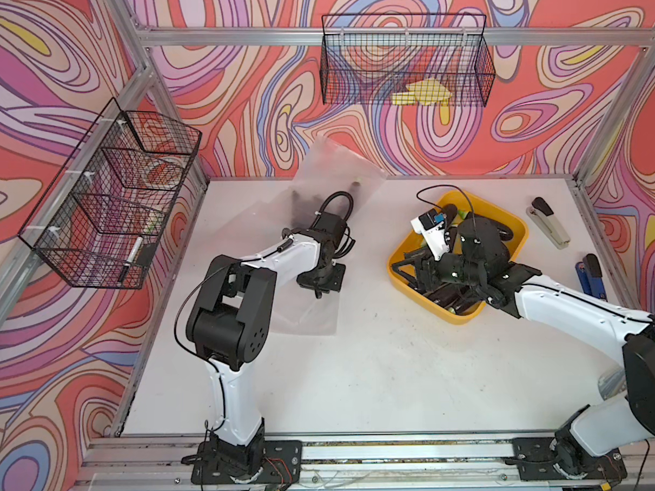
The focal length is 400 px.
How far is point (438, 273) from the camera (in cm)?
74.5
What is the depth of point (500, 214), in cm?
106.2
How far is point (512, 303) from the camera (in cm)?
62.4
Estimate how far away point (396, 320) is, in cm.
93.6
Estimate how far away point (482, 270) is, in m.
0.67
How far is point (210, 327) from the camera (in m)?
0.52
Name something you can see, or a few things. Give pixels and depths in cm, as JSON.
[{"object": "grey black stapler", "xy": [538, 212], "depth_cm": 109.7}, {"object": "aluminium base rail", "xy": [109, 466], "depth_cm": 75.8}]
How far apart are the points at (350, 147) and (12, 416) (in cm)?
90.6
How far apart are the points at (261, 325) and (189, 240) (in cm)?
69.1
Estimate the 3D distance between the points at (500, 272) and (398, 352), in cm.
35.0
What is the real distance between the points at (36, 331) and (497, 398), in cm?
86.2
